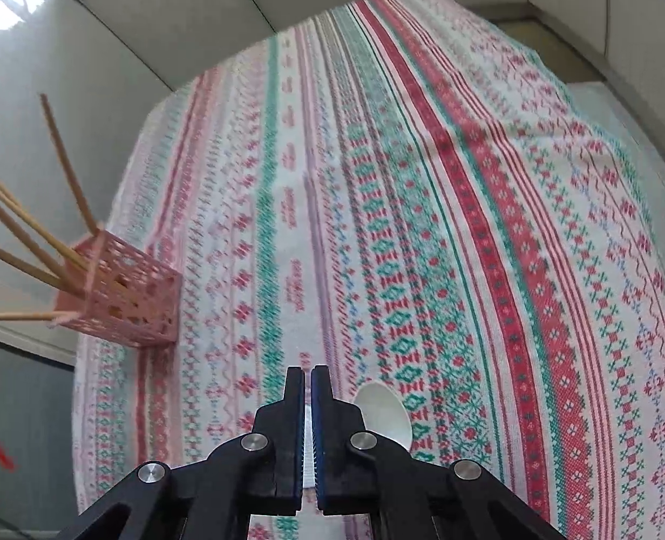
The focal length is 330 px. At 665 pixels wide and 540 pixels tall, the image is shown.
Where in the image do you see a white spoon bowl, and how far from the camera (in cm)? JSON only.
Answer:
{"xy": [382, 414], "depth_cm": 18.6}

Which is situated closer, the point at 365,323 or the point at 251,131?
the point at 365,323

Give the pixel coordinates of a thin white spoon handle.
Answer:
(307,456)

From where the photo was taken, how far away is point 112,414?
10.62 inches

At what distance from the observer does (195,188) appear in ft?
1.192

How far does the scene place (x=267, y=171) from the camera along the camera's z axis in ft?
1.059

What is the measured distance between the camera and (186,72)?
0.877m

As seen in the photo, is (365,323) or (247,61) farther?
(247,61)

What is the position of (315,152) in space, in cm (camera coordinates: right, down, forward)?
(-1.5, -11.3, 30.6)

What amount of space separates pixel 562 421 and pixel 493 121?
0.744ft

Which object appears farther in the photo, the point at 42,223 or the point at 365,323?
the point at 42,223

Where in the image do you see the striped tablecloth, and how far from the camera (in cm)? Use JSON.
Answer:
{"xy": [468, 181], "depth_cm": 22.9}

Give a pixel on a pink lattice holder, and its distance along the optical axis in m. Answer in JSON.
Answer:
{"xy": [129, 300], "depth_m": 0.231}

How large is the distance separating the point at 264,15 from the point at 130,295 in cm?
92.4

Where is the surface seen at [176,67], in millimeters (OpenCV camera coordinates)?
(-491, -673, 852)

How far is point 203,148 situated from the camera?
1.287 ft

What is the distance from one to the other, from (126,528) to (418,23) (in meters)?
0.514

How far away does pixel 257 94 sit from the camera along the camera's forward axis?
1.320ft

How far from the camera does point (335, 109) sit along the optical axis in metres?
0.325

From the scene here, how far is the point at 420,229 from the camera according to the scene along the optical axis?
0.753 ft

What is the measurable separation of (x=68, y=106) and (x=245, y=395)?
2.625 ft
